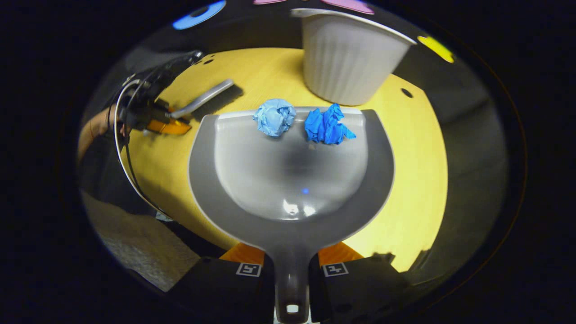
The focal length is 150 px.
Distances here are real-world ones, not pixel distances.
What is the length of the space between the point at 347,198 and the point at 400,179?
10.4 centimetres

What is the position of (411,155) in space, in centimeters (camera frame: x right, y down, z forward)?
(18.8, -1.8, 16.1)

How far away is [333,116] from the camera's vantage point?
0.412 feet

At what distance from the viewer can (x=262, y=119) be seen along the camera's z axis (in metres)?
0.122

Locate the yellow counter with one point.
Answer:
(418, 180)

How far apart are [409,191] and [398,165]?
0.154ft

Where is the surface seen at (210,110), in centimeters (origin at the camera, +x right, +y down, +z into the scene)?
(-12.1, -9.8, 18.5)

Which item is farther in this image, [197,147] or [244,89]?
[244,89]

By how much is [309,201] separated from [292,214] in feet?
0.067

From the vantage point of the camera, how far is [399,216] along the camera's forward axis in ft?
0.458

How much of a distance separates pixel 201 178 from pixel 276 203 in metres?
0.074

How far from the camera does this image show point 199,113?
17.7 centimetres

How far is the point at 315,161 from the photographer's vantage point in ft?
0.448

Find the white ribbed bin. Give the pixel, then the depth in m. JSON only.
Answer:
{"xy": [349, 62], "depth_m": 0.097}

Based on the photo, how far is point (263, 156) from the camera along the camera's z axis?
141 mm

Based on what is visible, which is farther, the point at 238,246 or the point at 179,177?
the point at 179,177

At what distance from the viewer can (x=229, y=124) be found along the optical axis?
0.481ft

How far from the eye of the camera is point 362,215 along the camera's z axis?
98 mm
